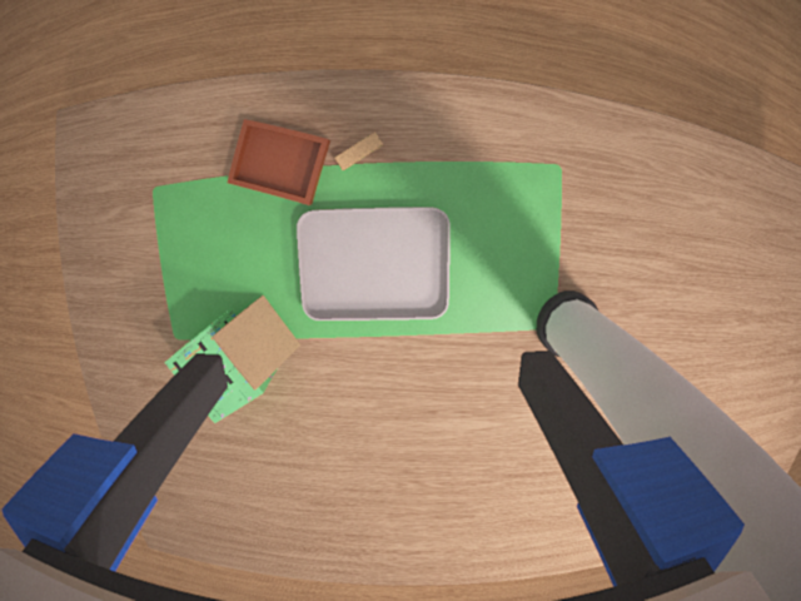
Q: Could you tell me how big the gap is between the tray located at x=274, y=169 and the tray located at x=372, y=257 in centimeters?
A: Approximately 0.7cm
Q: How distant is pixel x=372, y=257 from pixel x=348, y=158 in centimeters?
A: Approximately 12.2cm
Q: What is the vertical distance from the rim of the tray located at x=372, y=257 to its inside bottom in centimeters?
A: Approximately 1.6cm
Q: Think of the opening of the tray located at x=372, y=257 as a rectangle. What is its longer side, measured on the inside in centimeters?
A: Approximately 17.4cm
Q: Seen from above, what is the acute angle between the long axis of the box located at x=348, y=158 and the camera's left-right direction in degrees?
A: Approximately 32°
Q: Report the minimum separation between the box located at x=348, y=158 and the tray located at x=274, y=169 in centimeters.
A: Approximately 1.2cm
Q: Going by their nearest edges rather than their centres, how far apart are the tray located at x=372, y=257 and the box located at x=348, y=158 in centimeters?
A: Approximately 4.6cm
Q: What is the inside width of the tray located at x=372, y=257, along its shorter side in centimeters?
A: Approximately 13.0cm
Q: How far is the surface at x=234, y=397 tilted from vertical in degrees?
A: Approximately 90°
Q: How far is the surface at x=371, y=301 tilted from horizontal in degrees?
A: Approximately 0°
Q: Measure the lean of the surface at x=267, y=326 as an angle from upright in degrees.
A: Approximately 35°
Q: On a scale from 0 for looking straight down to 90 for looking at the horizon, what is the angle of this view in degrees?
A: Approximately 17°
